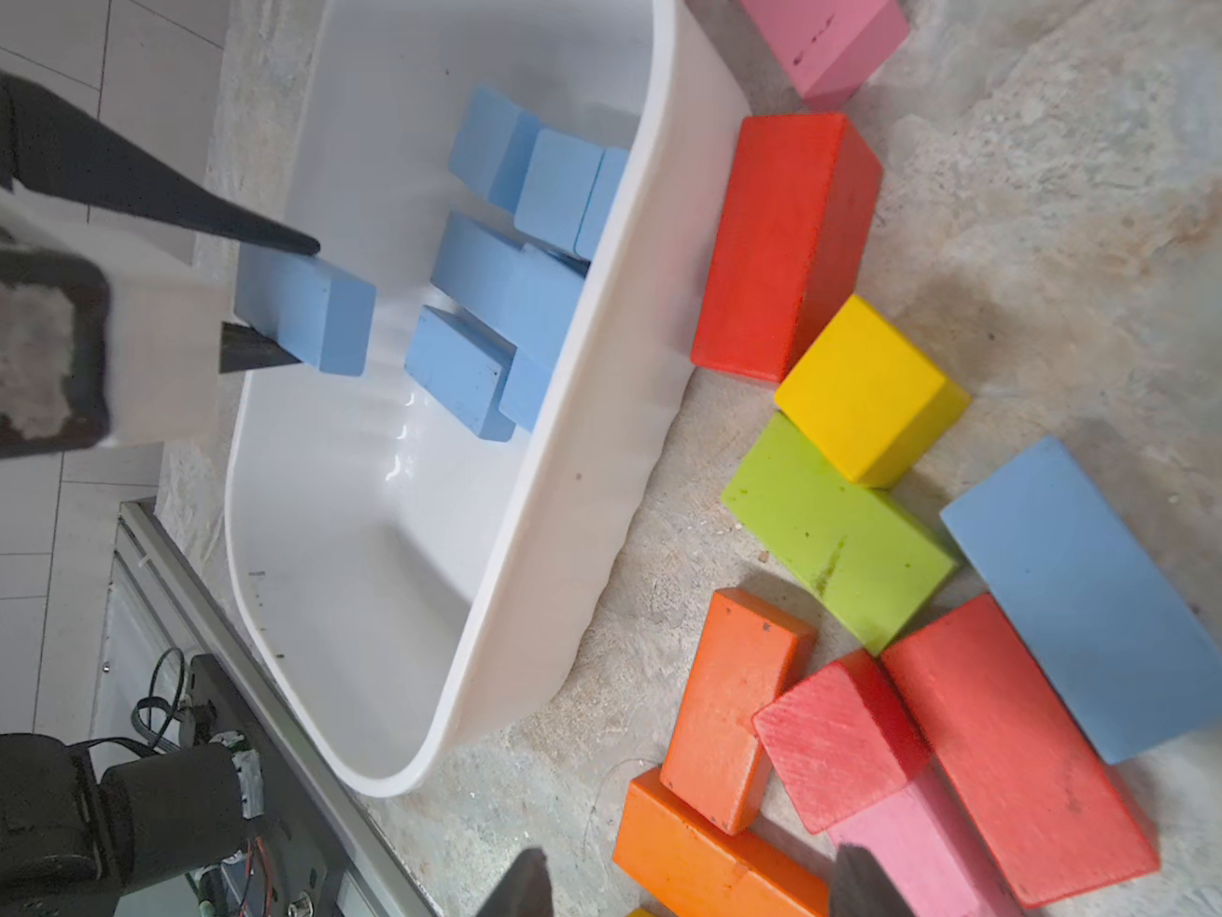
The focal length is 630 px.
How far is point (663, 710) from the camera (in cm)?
21.7
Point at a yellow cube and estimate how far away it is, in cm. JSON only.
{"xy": [863, 395], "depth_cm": 14.8}
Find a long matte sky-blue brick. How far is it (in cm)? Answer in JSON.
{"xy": [1144, 679], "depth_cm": 13.0}
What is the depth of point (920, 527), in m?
0.162
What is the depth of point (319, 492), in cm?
28.0
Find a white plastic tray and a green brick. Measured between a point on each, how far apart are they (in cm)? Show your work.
White plastic tray: pixel (422, 550), depth: about 29.0 cm
Green brick: pixel (858, 550), depth: about 16.3 cm
Offset across the image: about 16.7 cm
Depth offset = 29.0 - 16.3 = 12.7 cm
Distance = sqrt(offset across the image^2 + depth offset^2) = sqrt(16.7^2 + 12.7^2) = 21.0 cm
